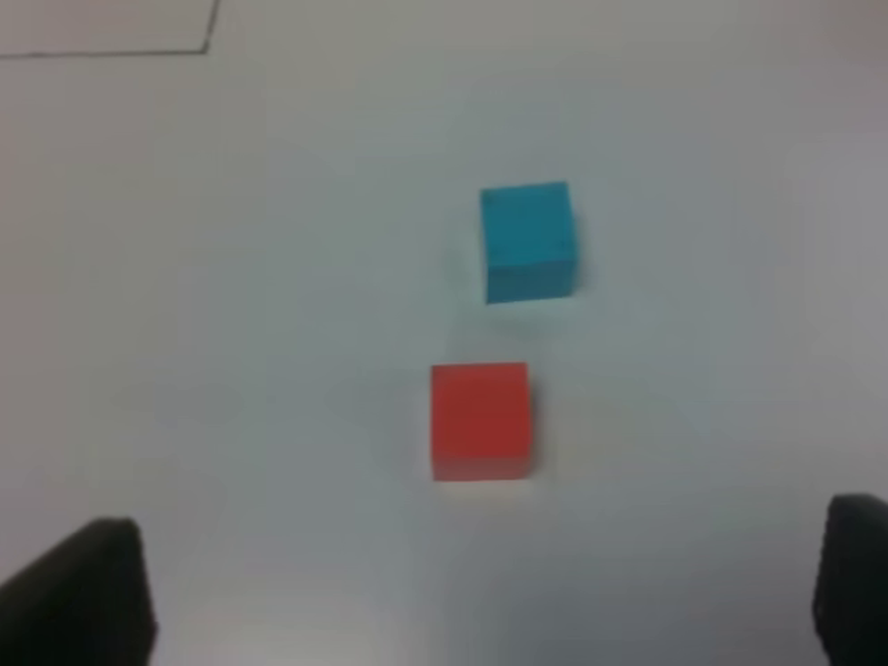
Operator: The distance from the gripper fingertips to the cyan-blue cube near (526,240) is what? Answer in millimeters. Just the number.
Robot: 261
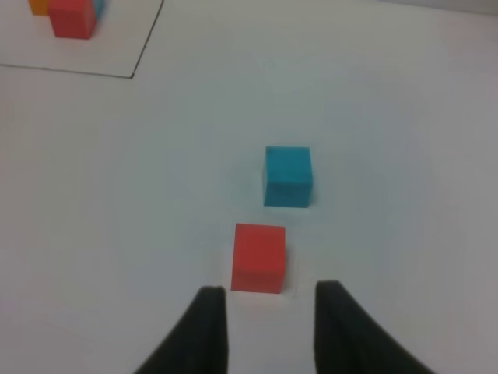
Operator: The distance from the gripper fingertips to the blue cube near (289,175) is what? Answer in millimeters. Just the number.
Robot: 295
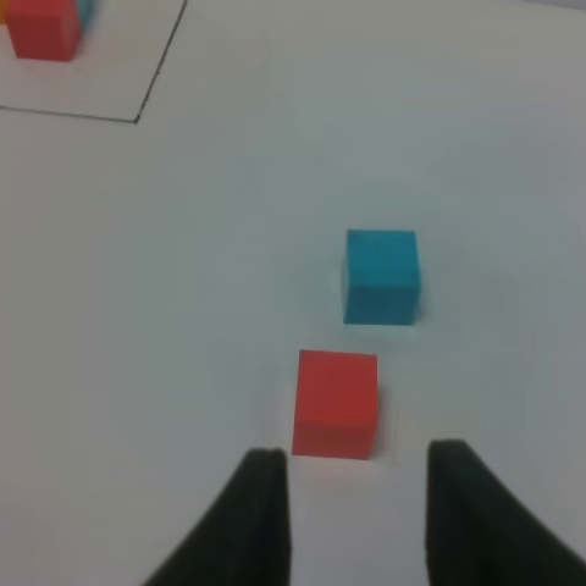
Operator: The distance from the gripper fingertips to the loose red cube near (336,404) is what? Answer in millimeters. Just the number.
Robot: 243
